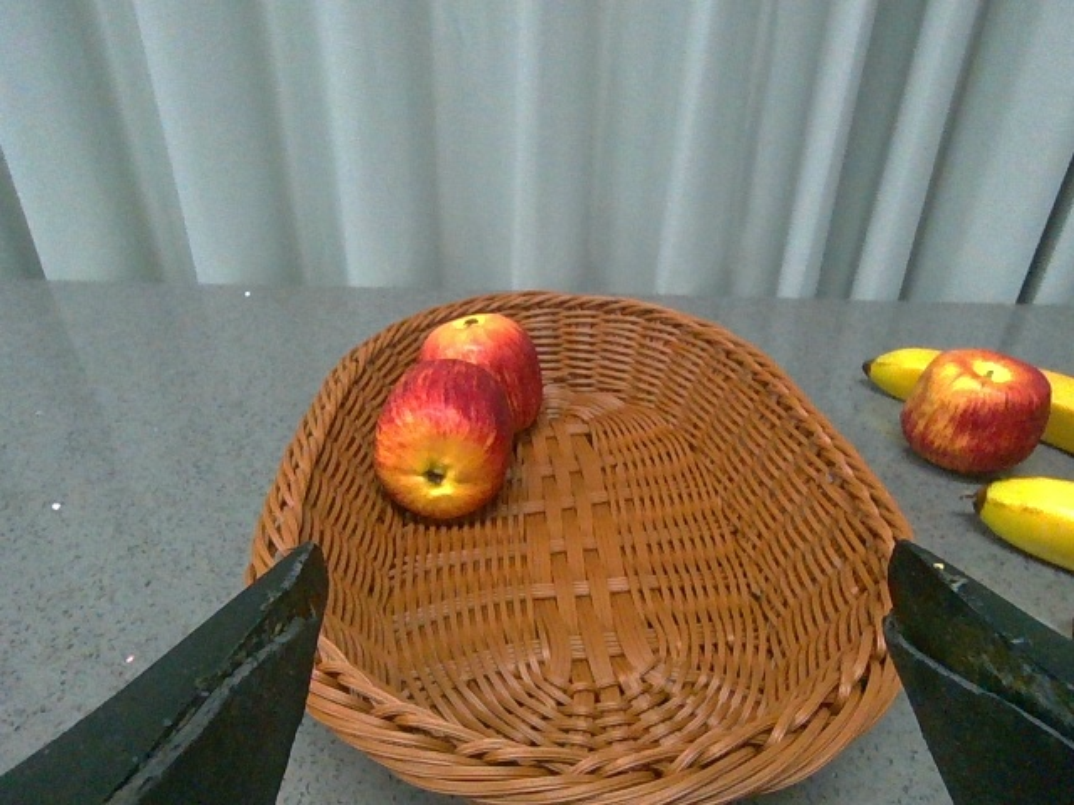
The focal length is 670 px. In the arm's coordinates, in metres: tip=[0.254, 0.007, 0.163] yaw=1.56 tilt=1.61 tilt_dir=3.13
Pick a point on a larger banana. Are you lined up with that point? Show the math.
Larger banana: pixel (893, 369)
Spot straight below the gripper: below the picture
Gap right in the picture ~ 0.242 m
Gap up in the picture ~ 0.346 m
Picture right, in the arm's axes = (cos(yaw), sin(yaw)) = (cos(1.56), sin(1.56)) = (0.011, 1.000)
Picture up, in the arm's axes = (-sin(yaw), cos(yaw)) = (-1.000, 0.011)
Move = gap right * picture right + gap up * picture up = 0.242 * (0.011, 1.000) + 0.346 * (-1.000, 0.011) = (-0.343, 0.246) m
New position = tip + move = (0.254, 0.007) + (-0.343, 0.246) = (-0.089, 0.253) m
Distance to move = sqrt((-0.343)**2 + 0.246**2) = 0.422 m
Lined up (within 0.02 m)? 0.422 >= 0.02, so no
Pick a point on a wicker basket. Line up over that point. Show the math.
Wicker basket: pixel (650, 628)
Spot straight below the gripper: below the picture
Gap right in the picture ~ 0.040 m
Gap up in the picture ~ 0.118 m
Picture right, in the arm's axes = (cos(yaw), sin(yaw)) = (cos(1.56), sin(1.56)) = (0.011, 1.000)
Picture up, in the arm's axes = (-sin(yaw), cos(yaw)) = (-1.000, 0.011)
Move = gap right * picture right + gap up * picture up = 0.040 * (0.011, 1.000) + 0.118 * (-1.000, 0.011) = (-0.118, 0.041) m
New position = tip + move = (0.254, 0.007) + (-0.118, 0.041) = (0.136, 0.048) m
Distance to move = sqrt((-0.118)**2 + 0.041**2) = 0.125 m
Already lined up (within 0.02 m)? 0.125 >= 0.02, so no
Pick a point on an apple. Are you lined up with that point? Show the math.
Apple: pixel (975, 410)
Spot straight below the gripper: below the picture
Gap right in the picture ~ 0.237 m
Gap up in the picture ~ 0.249 m
Picture right, in the arm's axes = (cos(yaw), sin(yaw)) = (cos(1.56), sin(1.56)) = (0.011, 1.000)
Picture up, in the arm's axes = (-sin(yaw), cos(yaw)) = (-1.000, 0.011)
Move = gap right * picture right + gap up * picture up = 0.237 * (0.011, 1.000) + 0.249 * (-1.000, 0.011) = (-0.246, 0.240) m
New position = tip + move = (0.254, 0.007) + (-0.246, 0.240) = (0.008, 0.247) m
Distance to move = sqrt((-0.246)**2 + 0.240**2) = 0.344 m
Lined up (within 0.02 m)? 0.344 >= 0.02, so no
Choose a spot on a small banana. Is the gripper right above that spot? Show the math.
Small banana: pixel (1027, 512)
Spot straight below the gripper: below the picture
Gap right in the picture ~ 0.237 m
Gap up in the picture ~ 0.189 m
Picture right, in the arm's axes = (cos(yaw), sin(yaw)) = (cos(1.56), sin(1.56)) = (0.011, 1.000)
Picture up, in the arm's axes = (-sin(yaw), cos(yaw)) = (-1.000, 0.011)
Move = gap right * picture right + gap up * picture up = 0.237 * (0.011, 1.000) + 0.189 * (-1.000, 0.011) = (-0.186, 0.239) m
New position = tip + move = (0.254, 0.007) + (-0.186, 0.239) = (0.068, 0.246) m
Distance to move = sqrt((-0.186)**2 + 0.239**2) = 0.303 m
Lined up (within 0.02 m)? 0.303 >= 0.02, so no
